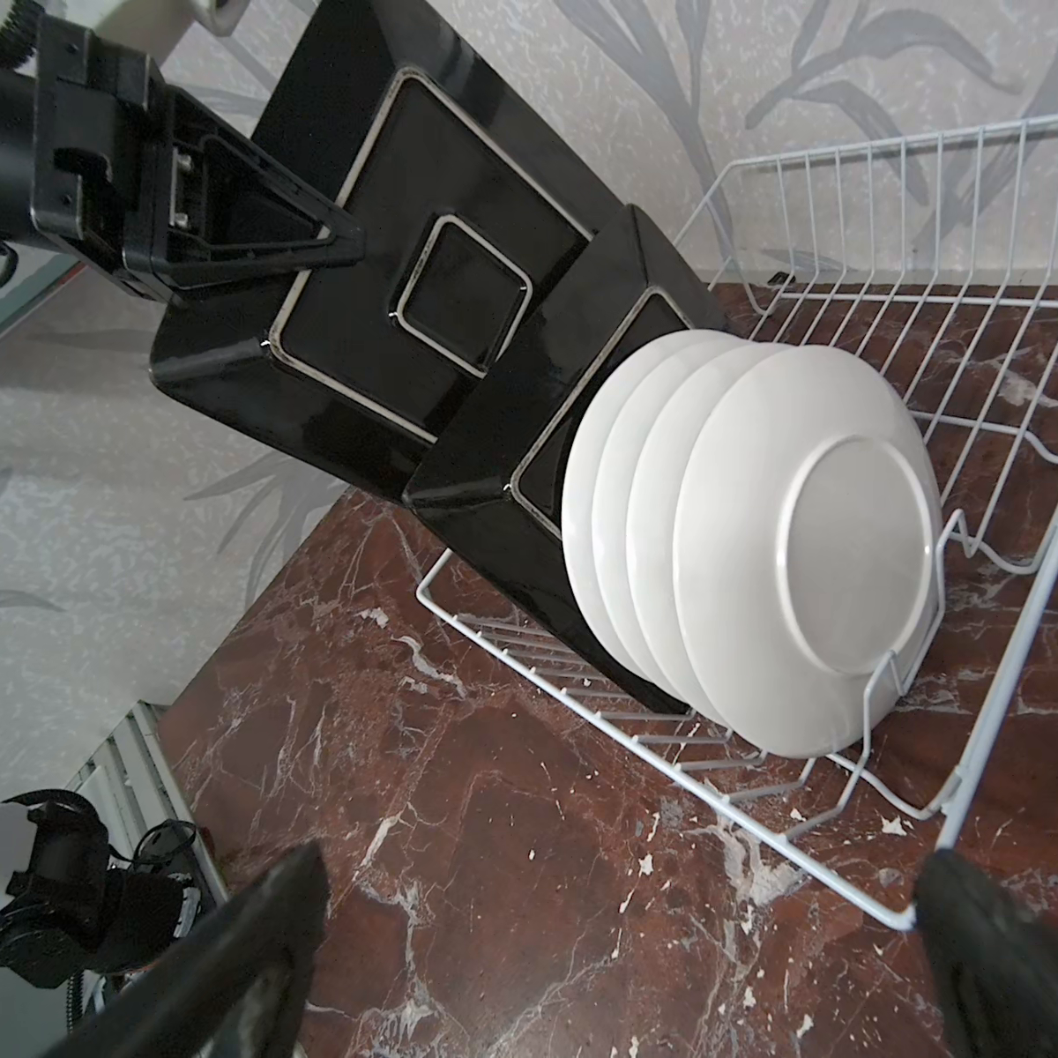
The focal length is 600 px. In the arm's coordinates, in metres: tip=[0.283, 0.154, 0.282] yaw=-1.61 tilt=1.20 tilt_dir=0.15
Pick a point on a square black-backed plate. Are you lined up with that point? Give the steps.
Square black-backed plate: at (483, 494)
Where the gripper would land if it went straight down: (852, 992)
Gap right in the image ≈ -0.102 m
Gap up in the image ≈ 0.182 m
Image right, in the arm's axes = (cos(yaw), sin(yaw)) = (cos(-1.61), sin(-1.61)) = (-0.039, -0.999)
Image up, in the arm's axes = (-sin(yaw), cos(yaw)) = (0.999, -0.039)
Move = gap right * image right + gap up * image up = -0.102 * (-0.039, -0.999) + 0.182 * (0.999, -0.039) = (0.186, 0.095) m
New position = tip + move = (0.283, 0.154) + (0.186, 0.095) = (0.469, 0.249) m
Length of the move = sqrt(0.186^2 + 0.095^2) = 0.209 m
Lined up (within 0.02 m)? 0.209 >= 0.02, so no
